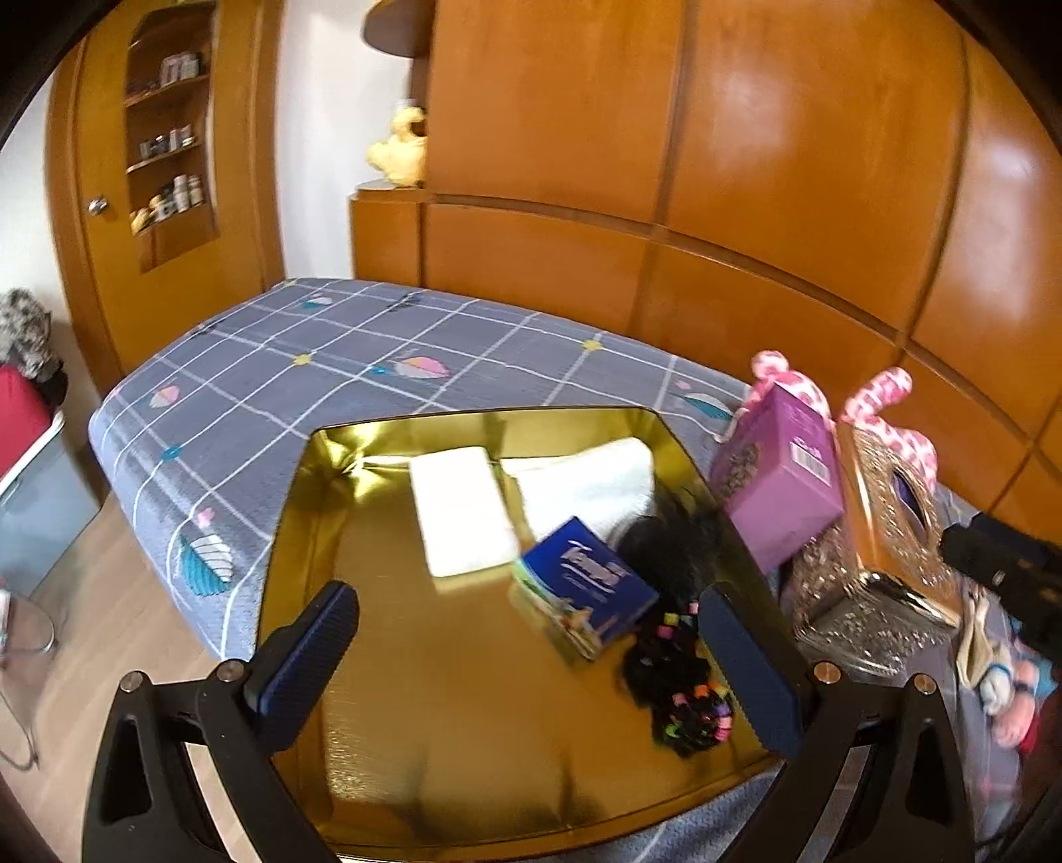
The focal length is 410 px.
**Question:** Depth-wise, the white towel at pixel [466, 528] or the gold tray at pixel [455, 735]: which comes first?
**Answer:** gold tray

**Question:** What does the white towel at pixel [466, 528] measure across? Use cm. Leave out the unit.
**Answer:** 5.8

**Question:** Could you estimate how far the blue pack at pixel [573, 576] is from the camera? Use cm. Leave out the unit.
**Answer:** 22.8

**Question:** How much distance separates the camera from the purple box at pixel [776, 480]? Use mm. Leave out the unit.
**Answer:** 216

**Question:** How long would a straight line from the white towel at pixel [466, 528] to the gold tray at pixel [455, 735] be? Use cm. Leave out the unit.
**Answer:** 13.1

